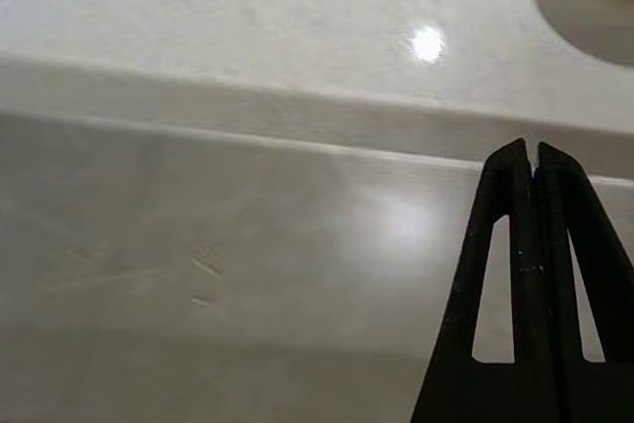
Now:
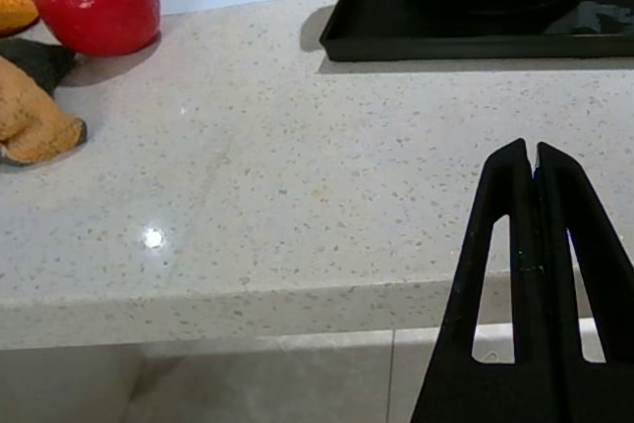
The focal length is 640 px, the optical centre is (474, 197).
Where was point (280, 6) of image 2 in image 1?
out of view
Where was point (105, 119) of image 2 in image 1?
out of view
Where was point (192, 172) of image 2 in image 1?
out of view
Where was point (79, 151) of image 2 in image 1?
out of view
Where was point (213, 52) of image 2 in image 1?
out of view
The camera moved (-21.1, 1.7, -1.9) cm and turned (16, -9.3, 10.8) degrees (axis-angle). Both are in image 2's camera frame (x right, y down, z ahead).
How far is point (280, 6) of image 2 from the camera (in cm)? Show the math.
In image 1: out of view, so can't triangulate
Estimated depth ~ 49.7 cm
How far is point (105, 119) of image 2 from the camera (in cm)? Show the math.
In image 1: out of view, so can't triangulate
Estimated depth ~ 40.6 cm
